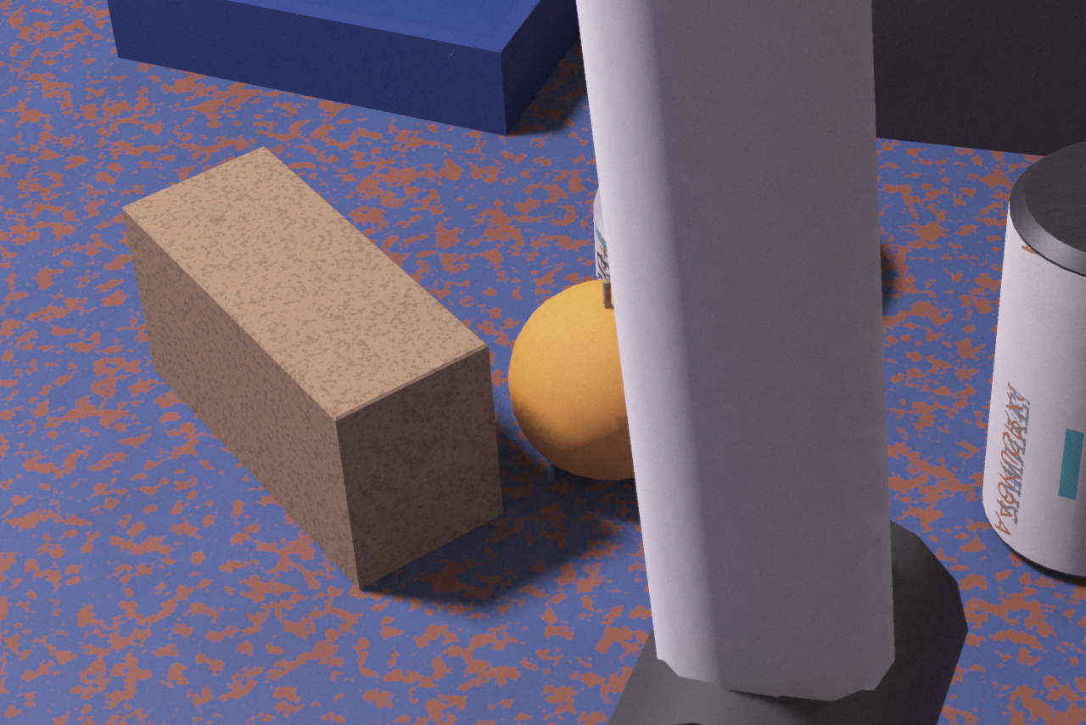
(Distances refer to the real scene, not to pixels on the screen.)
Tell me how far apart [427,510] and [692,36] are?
33.9 cm

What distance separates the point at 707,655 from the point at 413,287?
242 mm

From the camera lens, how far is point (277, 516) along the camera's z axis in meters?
0.776

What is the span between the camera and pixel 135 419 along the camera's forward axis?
815 millimetres

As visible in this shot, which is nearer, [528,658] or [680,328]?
[680,328]

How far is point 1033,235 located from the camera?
673mm

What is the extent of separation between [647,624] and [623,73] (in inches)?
12.45

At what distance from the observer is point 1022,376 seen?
2.298 feet

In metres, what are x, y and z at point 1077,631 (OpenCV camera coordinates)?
(0.158, 0.080, 0.721)

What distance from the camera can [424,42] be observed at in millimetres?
916

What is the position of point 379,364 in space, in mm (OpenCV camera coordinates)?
(-48, 1, 721)

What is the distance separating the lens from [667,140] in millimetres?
448

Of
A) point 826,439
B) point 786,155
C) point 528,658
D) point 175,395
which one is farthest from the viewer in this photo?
point 175,395

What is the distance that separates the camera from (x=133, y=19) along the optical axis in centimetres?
96.9

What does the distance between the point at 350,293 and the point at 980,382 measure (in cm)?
21.5

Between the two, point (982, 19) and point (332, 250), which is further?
point (982, 19)

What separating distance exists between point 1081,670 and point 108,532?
0.304 meters

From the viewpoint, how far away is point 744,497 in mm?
500

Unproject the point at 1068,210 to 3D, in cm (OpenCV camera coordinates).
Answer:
(14.6, -4.2, 67.7)

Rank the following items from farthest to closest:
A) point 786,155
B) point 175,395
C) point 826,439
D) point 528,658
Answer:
point 175,395
point 528,658
point 826,439
point 786,155

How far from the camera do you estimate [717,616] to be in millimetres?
525
